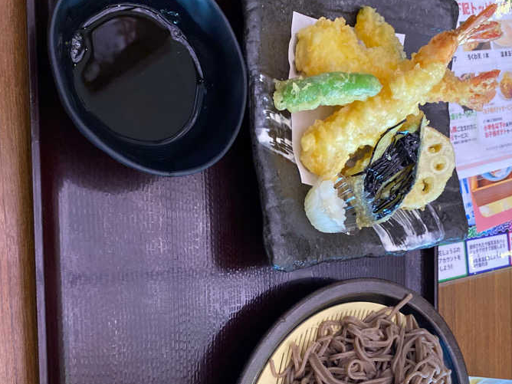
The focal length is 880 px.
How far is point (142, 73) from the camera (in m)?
0.478
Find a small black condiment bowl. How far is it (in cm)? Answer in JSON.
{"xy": [190, 10], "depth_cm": 48.4}
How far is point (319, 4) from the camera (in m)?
0.540
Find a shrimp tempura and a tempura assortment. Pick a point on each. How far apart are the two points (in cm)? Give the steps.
Shrimp tempura: at (389, 100), depth ~ 51.9 cm
Tempura assortment: at (381, 119), depth ~ 52.1 cm
Difference in the image plane ~ 1.2 cm
Depth difference = 52.1 - 51.9 = 0.2 cm
Straight-line distance = sqrt(difference in the image plane**2 + depth difference**2) = sqrt(1.2**2 + 0.2**2) = 1.2 cm
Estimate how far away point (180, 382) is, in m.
0.510
